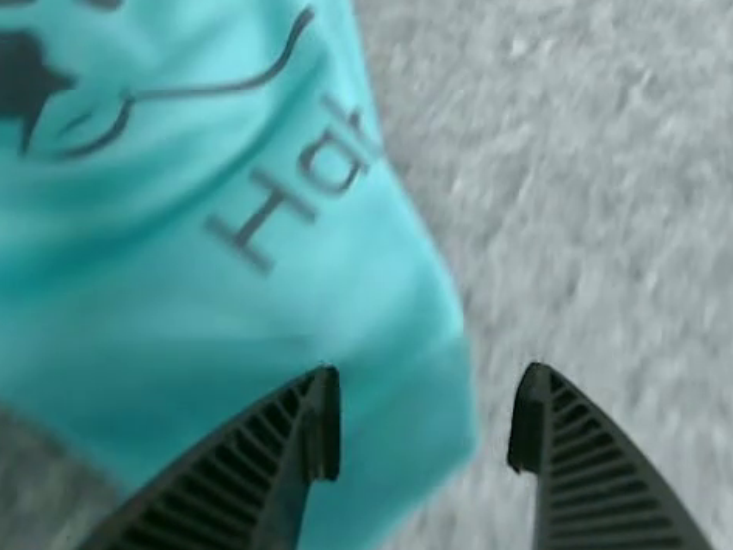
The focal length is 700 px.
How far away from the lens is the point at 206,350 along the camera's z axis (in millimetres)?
147

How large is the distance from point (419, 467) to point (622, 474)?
68mm

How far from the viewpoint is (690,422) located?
0.511 ft

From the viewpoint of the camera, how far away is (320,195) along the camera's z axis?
5.80 inches

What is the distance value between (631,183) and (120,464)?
0.13 meters

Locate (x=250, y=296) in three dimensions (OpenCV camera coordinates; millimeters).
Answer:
(-24, 4, 146)

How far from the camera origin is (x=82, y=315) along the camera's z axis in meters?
0.15

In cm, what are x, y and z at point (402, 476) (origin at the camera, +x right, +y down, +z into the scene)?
(0.8, 4.5, 15.7)

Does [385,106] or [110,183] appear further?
[385,106]

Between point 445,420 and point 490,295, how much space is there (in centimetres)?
3.1

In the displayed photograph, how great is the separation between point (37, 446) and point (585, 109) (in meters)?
0.15

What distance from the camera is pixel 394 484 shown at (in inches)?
6.17

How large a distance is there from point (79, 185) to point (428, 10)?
96 mm

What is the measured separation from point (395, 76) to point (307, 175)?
0.05 metres

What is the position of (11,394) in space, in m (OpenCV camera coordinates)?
(-0.072, 0.024, 0.148)

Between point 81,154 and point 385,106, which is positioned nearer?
point 81,154

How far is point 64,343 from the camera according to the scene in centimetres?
14.7

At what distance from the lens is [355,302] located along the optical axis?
0.490 ft

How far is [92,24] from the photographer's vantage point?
143 mm

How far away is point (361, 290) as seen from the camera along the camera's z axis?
150 millimetres
